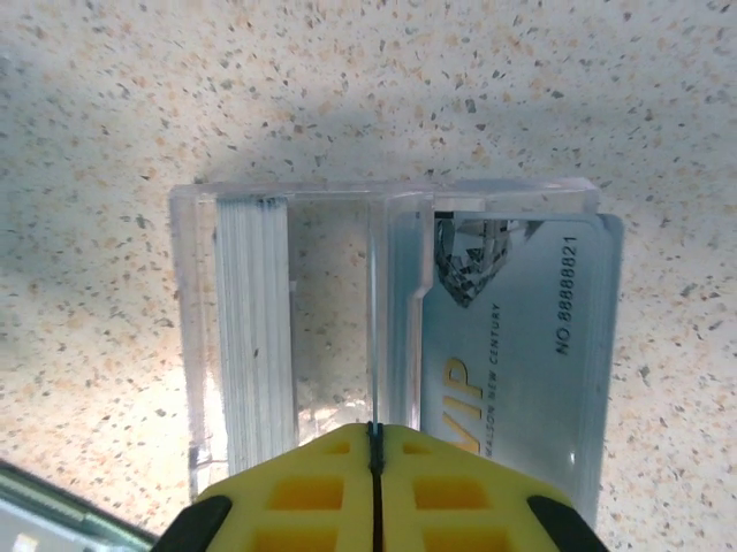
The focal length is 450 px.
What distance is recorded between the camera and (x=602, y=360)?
0.295 ft

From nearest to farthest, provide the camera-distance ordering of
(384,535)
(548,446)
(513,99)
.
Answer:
(384,535) < (548,446) < (513,99)

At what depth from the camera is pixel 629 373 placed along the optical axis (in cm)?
16.1

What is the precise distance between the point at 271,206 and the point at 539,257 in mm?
60

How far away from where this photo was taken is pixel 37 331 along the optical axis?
0.17m

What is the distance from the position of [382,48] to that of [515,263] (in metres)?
0.09

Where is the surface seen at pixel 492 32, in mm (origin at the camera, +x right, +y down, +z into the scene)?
(40, -81, 146)

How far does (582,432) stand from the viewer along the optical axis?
9.3 cm

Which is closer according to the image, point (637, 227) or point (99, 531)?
point (637, 227)

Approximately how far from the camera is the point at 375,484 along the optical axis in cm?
6.6

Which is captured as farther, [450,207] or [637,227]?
[637,227]

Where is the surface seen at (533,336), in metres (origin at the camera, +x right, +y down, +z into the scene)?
(0.036, 0.012, 0.098)

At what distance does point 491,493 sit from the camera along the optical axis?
0.208 feet

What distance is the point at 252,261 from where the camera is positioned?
0.347 ft

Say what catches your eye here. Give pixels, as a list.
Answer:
- clear box [328,335]

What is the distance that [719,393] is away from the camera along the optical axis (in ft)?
0.52

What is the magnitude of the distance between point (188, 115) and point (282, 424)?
0.11 meters

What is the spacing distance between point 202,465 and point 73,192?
4.50 inches
